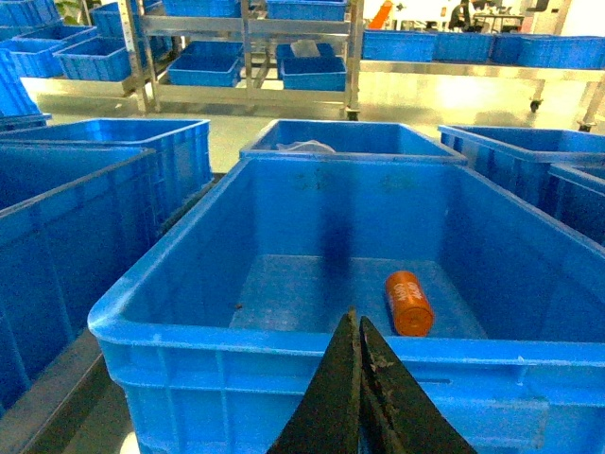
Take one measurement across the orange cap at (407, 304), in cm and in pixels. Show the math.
Actual size ≈ 4.2 cm
Endpoints: (390, 309), (428, 299)
Size in the image = √((428 - 390)² + (309 - 299)²) = 39 px
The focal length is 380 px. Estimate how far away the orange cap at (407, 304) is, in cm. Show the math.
Distance from the camera = focal length × actual size / size in the image = 380 × 4.2 / 39 = 40.9 cm
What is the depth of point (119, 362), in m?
0.18
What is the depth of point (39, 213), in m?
0.35
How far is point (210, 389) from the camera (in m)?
0.17
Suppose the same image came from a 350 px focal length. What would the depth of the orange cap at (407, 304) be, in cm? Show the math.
Distance from the camera = focal length × actual size / size in the image = 350 × 4.2 / 39 = 37.7 cm
